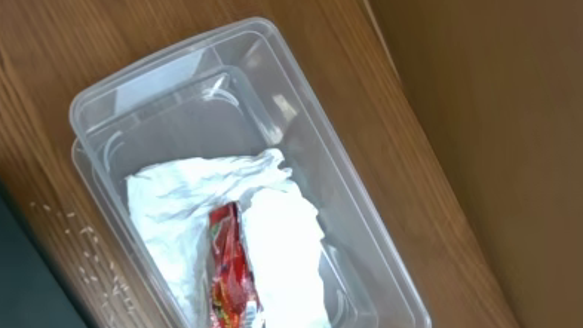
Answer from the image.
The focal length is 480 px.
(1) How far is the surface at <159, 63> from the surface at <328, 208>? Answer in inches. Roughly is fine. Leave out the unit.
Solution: 8
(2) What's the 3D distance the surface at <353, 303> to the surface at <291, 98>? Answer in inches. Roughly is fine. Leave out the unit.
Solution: 9
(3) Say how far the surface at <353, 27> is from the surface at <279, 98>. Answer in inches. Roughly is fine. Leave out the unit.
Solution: 7
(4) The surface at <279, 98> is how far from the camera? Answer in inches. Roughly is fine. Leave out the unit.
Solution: 18
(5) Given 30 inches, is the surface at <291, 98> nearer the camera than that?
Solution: yes
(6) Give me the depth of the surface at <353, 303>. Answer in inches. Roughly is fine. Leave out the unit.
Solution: 20
